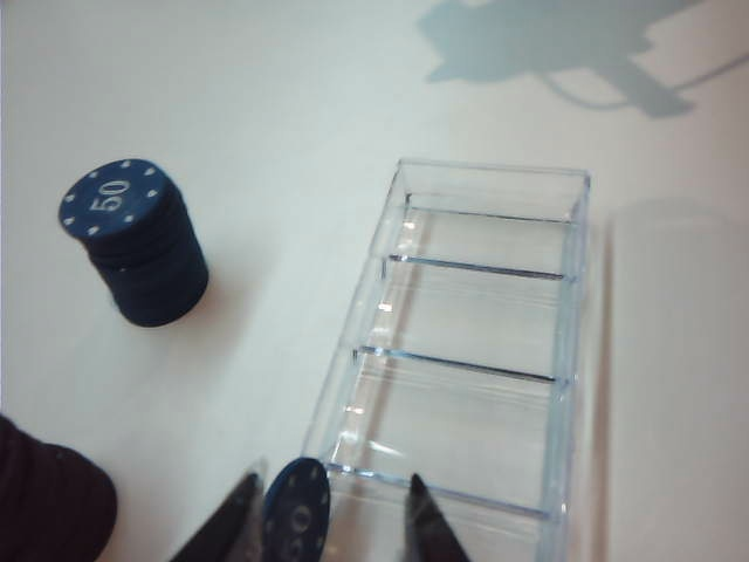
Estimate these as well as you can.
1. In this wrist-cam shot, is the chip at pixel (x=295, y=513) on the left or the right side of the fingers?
left
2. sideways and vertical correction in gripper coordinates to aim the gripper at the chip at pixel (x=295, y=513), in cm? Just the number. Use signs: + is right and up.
[-1.5, -4.3]
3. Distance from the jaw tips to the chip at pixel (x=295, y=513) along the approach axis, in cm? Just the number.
2.9
